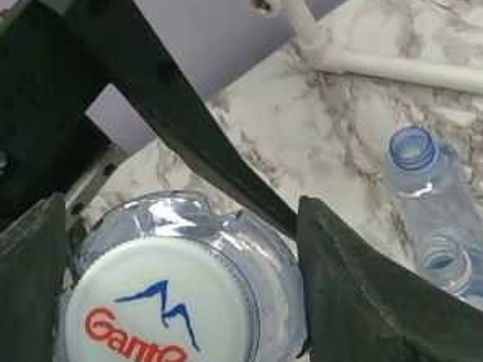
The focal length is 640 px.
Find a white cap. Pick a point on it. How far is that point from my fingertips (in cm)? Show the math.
Where the fingertips would meet: at (189, 212), depth ≈ 14.9 cm
White cap: at (161, 331), depth ≈ 11.4 cm
Forward = object depth − fingertip depth = 11.4 − 14.9 = -3.5 cm
Right of the fingertips ≈ -0.4 cm
Down from the fingertips ≈ 1.7 cm
Total distance = √(forward² + right² + down²) = √((-3.5)² + (-0.4)² + 1.7²) = 3.9 cm
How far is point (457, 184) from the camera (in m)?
0.45
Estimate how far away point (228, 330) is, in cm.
11.4
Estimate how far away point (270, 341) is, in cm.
12.4
